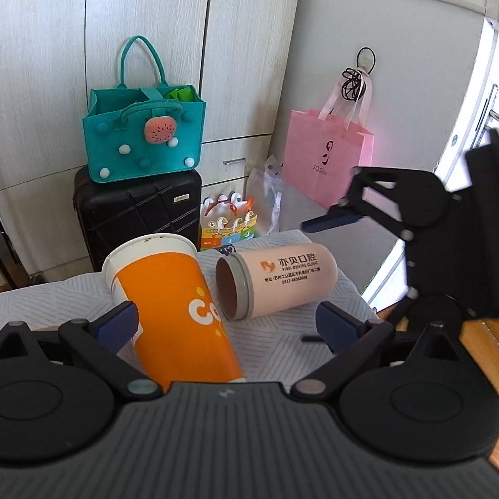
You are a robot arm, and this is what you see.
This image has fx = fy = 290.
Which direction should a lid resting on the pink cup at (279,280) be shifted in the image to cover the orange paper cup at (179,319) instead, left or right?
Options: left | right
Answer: left
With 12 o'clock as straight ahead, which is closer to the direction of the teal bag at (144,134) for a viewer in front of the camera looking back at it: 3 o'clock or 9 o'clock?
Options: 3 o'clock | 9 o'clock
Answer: 3 o'clock
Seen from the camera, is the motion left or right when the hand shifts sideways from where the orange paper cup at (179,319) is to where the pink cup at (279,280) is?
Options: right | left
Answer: right
